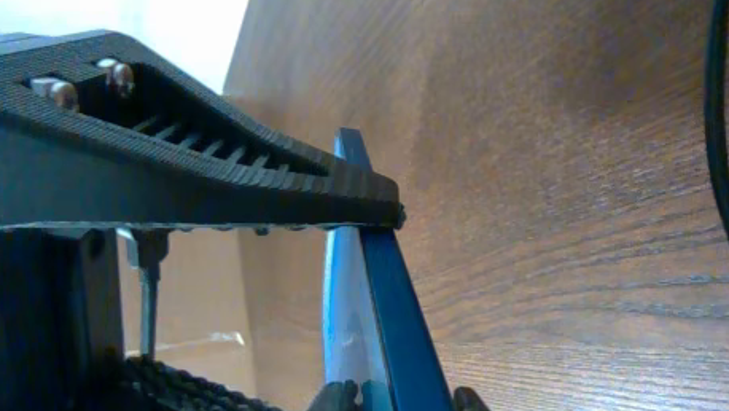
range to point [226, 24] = 0.729 m.
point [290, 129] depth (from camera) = 0.539 m.
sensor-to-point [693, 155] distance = 0.141 m.
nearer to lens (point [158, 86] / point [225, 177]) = Point [225, 177].
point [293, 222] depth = 0.093 m.
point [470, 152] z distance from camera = 0.245 m.
